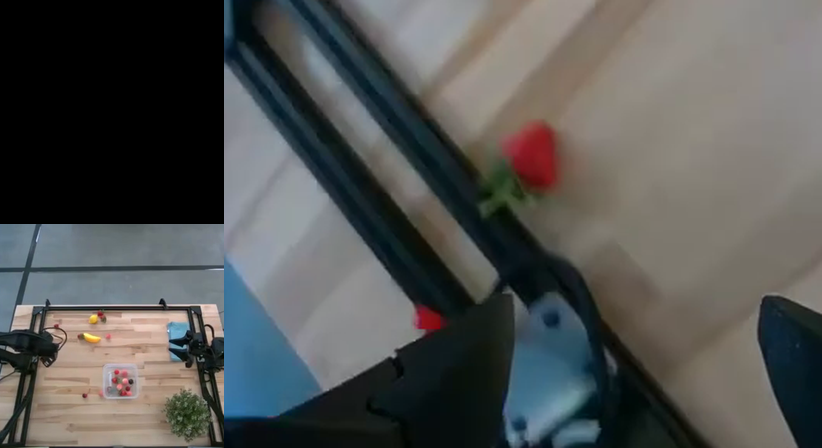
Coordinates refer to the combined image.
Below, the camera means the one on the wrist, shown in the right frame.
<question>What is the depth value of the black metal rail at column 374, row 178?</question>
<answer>About 31.3 cm from the camera.</answer>
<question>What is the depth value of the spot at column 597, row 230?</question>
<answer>About 26.3 cm from the camera.</answer>
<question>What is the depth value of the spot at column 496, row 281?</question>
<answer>About 27.8 cm from the camera.</answer>
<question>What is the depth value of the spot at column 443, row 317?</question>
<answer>About 28.7 cm from the camera.</answer>
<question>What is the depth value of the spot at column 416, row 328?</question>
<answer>About 31.1 cm from the camera.</answer>
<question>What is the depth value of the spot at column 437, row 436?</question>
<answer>About 6.9 cm from the camera.</answer>
